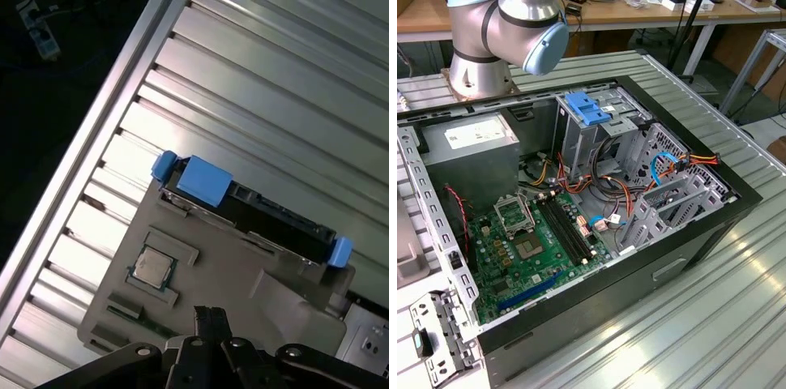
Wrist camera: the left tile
<question>How far away does the ribbed metal table at pixel (317,97) sit from the point where this was shot?</question>
<answer>34.8 centimetres.</answer>
<question>Looking at this photo, what's the depth of point (370,34)?</question>
<answer>35.4 centimetres.</answer>
<question>I need to know which of the disk at pixel (252,212) and the processor chip at pixel (151,266) is farther from the camera.</question>
<answer>The processor chip.</answer>
<question>Work out how far the grey parts holder at pixel (212,267) is from the camera's viewpoint.</question>
<answer>32.7 centimetres.</answer>
<question>point (324,129) further than 20 centimetres from cam
Yes or no?</question>
<answer>Yes.</answer>
<question>Determine whether point (318,167) is positioned at a distance of less than 80 centimetres from the camera. Yes or no?</question>
<answer>Yes.</answer>
<question>depth of point (171,53)</question>
<answer>34.6 centimetres.</answer>
<question>So which is further, point (22,219) or point (388,60)?</question>
<answer>Point (22,219).</answer>
